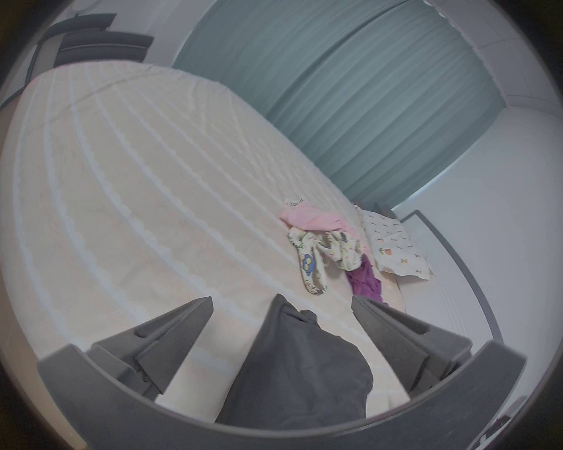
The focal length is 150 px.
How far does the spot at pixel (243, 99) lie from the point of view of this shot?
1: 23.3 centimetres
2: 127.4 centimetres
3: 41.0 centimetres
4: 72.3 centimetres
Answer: 2: 127.4 centimetres
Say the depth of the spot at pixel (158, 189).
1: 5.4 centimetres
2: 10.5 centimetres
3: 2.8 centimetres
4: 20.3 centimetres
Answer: 4: 20.3 centimetres
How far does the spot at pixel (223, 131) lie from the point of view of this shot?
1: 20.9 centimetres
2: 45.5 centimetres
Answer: 2: 45.5 centimetres
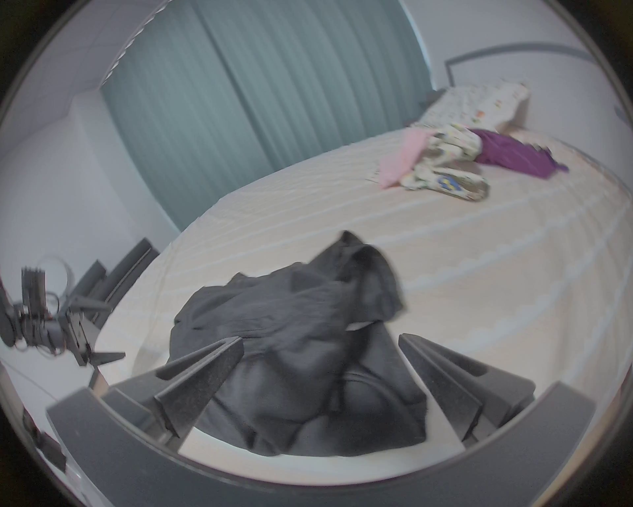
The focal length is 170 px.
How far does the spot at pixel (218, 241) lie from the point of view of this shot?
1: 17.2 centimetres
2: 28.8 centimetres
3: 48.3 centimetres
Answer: 3: 48.3 centimetres
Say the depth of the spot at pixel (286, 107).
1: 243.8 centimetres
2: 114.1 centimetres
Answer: 2: 114.1 centimetres
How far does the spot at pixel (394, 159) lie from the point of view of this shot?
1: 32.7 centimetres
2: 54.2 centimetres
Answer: 1: 32.7 centimetres
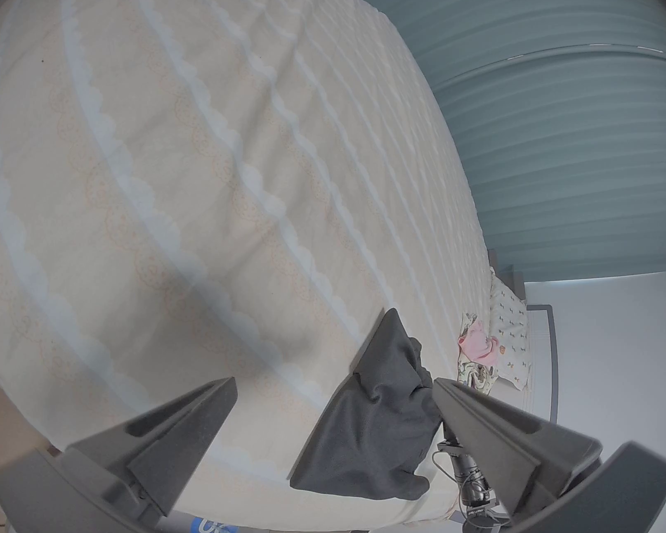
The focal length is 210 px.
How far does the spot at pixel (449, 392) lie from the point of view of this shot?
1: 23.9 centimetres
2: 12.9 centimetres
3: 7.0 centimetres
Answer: 3: 7.0 centimetres
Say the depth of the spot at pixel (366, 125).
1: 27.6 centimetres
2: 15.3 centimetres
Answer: 1: 27.6 centimetres
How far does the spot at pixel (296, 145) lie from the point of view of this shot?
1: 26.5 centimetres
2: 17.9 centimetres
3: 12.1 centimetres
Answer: 2: 17.9 centimetres
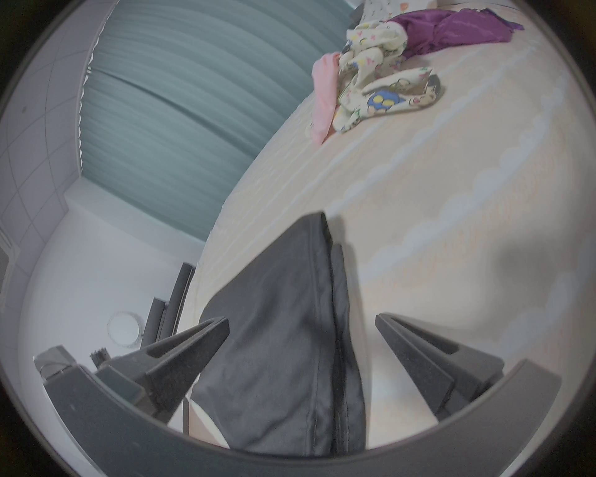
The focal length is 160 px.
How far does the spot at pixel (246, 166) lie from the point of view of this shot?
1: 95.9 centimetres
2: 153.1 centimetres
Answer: 2: 153.1 centimetres
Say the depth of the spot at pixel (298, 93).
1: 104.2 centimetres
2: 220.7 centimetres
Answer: 1: 104.2 centimetres
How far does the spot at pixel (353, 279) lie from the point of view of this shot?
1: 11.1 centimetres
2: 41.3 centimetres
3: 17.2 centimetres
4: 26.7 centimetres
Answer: 1: 11.1 centimetres
